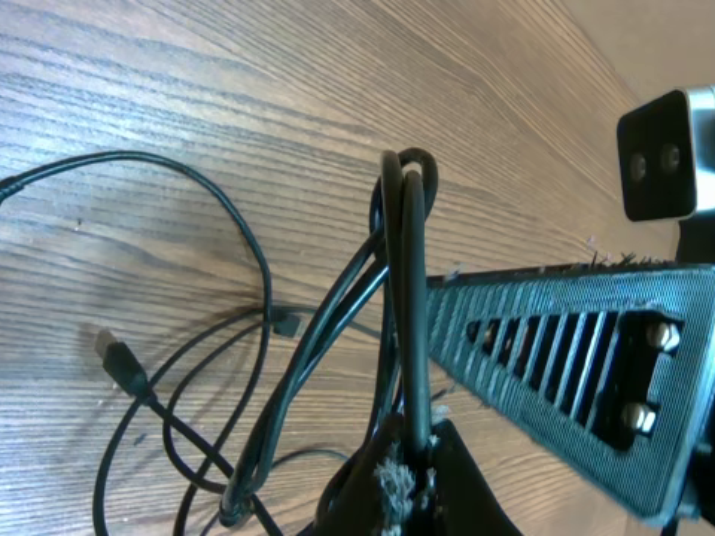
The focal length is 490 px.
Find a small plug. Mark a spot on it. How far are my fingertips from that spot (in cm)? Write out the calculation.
Where the fingertips would meet: pixel (421, 440), depth ≈ 9.5 cm
Small plug: pixel (121, 364), depth ≈ 26.3 cm
Ahead = object depth − fingertip depth = 26.3 − 9.5 = 16.8 cm
Right of the fingertips ≈ -16.6 cm
Down from the fingertips ≈ 1.8 cm
Total distance = √(ahead² + right² + down²) = √(16.8² + (-16.6)² + 1.8²) = 23.7 cm
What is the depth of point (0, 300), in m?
0.23
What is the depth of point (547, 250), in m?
0.60
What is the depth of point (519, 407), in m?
0.12
